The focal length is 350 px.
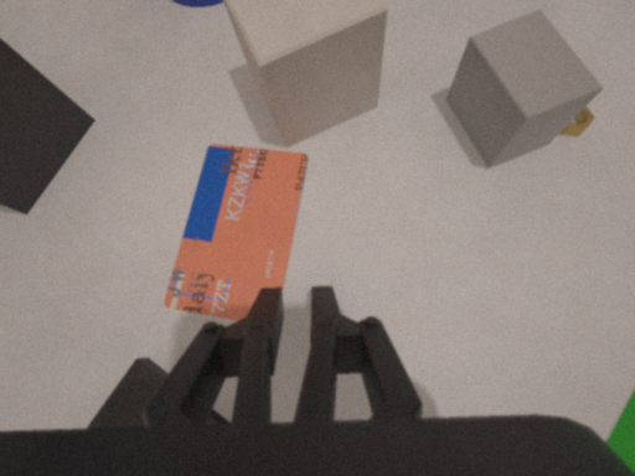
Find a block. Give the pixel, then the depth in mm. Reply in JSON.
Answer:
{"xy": [311, 58], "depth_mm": 135}

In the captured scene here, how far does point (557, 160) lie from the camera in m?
0.165

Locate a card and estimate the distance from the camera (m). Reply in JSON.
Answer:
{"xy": [237, 231], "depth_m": 0.169}

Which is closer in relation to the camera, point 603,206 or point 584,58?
point 603,206

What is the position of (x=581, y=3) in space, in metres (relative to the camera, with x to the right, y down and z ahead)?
(0.141, -0.126, 0.189)

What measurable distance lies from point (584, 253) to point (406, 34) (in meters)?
0.142

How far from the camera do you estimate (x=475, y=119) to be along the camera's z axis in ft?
0.527

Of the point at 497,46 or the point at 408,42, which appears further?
the point at 408,42

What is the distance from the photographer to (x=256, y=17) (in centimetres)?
13.3

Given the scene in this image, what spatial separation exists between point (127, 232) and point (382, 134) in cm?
13.7

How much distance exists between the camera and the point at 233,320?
0.158 meters

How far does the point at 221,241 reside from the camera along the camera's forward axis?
169 millimetres

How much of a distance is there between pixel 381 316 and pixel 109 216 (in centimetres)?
14.3

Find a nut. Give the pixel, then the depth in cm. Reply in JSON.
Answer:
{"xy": [582, 123], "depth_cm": 16.6}

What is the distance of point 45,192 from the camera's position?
0.187 m

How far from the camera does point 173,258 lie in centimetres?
17.0

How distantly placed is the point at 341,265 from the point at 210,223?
0.067 m

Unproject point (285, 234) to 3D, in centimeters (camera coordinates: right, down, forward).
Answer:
(-1.5, -0.1, 16.7)

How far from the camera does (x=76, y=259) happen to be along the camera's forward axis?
0.174 meters

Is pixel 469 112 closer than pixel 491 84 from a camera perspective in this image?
No
